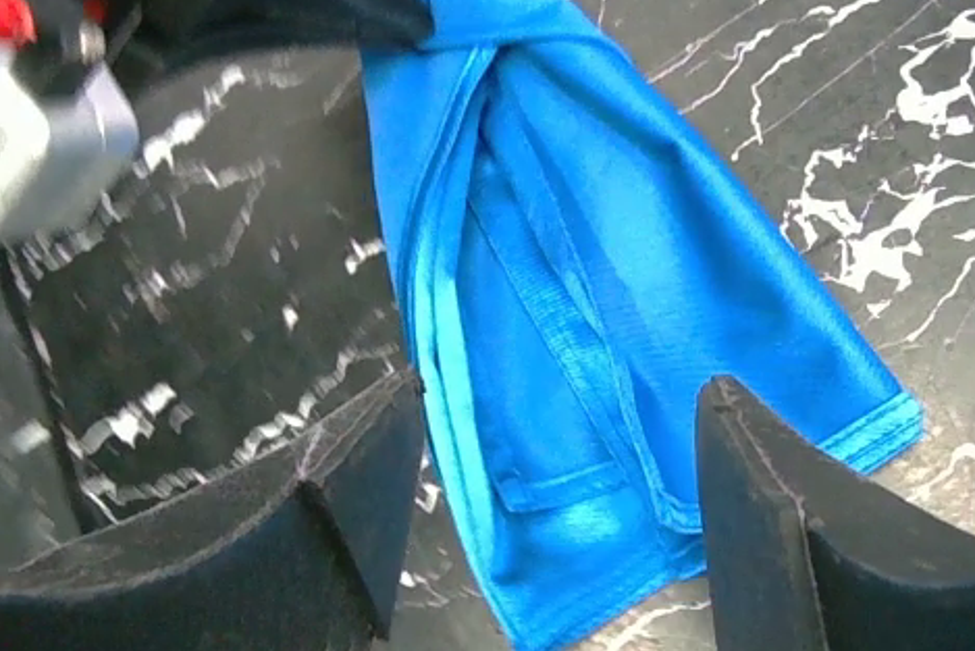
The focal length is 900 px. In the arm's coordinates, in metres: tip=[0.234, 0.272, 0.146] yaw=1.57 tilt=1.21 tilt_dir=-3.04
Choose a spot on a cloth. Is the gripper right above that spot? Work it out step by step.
Cloth: at (601, 277)
Going straight down, the gripper lands at: (680, 478)
Gap right in the picture: about -0.021 m
Gap up in the picture: about 0.063 m
Picture right, in the arm's axes = (cos(yaw), sin(yaw)) = (cos(1.57), sin(1.57)) = (0.001, 1.000)
Picture up, in the arm's axes = (-sin(yaw), cos(yaw)) = (-1.000, 0.001)
Move = gap right * picture right + gap up * picture up = -0.021 * (0.001, 1.000) + 0.063 * (-1.000, 0.001) = (-0.063, -0.021) m
New position = tip + move = (0.234, 0.272) + (-0.063, -0.021) = (0.171, 0.251) m
Distance to move = sqrt((-0.063)^2 + (-0.021)^2) = 0.066 m
Lined up (within 0.02 m)? 0.066 >= 0.02, so no
